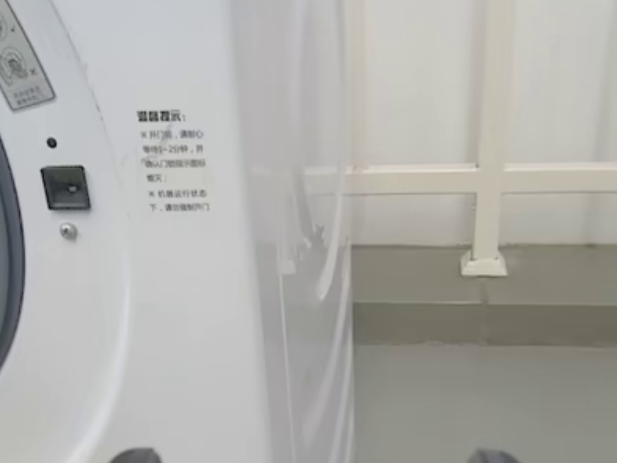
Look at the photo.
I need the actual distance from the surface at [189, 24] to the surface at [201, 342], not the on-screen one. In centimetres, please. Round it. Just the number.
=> 14
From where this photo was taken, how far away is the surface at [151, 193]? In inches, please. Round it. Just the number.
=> 13
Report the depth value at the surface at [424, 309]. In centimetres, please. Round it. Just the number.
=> 109
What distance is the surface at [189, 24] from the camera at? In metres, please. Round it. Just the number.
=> 0.31
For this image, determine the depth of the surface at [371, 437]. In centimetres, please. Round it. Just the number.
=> 91
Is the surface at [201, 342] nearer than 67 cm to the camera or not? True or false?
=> True.
